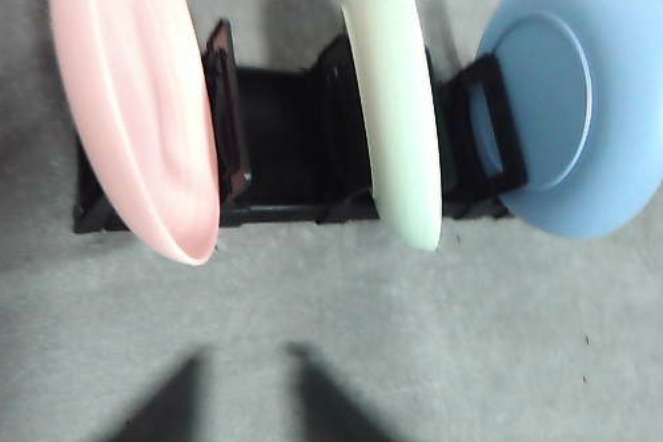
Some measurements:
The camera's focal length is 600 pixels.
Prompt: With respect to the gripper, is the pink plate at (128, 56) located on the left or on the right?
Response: left

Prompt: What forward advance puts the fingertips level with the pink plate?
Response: 9.1 inches

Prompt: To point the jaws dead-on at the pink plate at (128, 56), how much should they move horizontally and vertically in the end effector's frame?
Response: 2.6 inches to the left, 1.5 inches up

